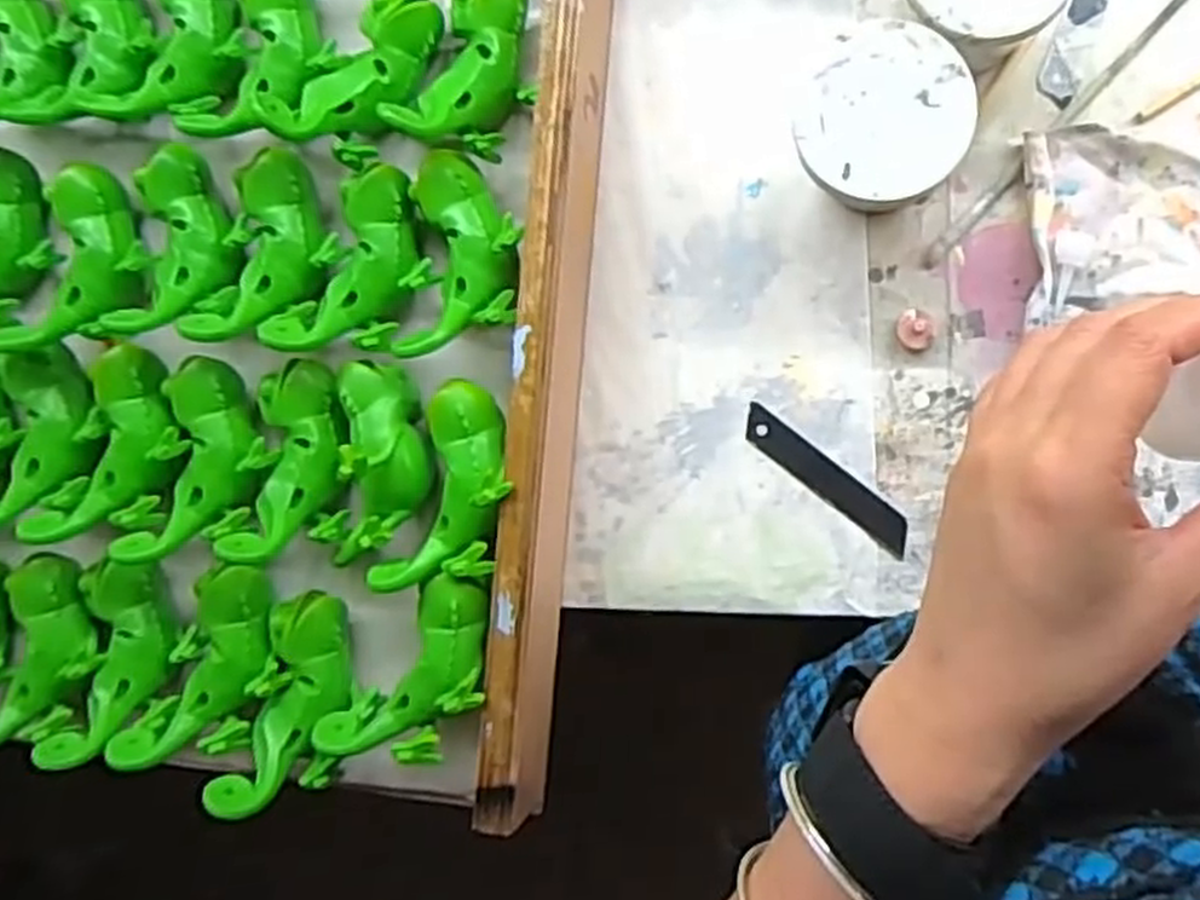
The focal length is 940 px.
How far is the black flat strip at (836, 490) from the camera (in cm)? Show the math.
Edge pixels: (746, 414), (907, 543)
Real size: about 9.8 cm
Size in pixels = sqrt((907 - 746)^2 + (543 - 414)^2) = 206 px
Distance from the camera = focal length * real size / size in pixels = 940 * 9.8 / 206 = 44.7 cm
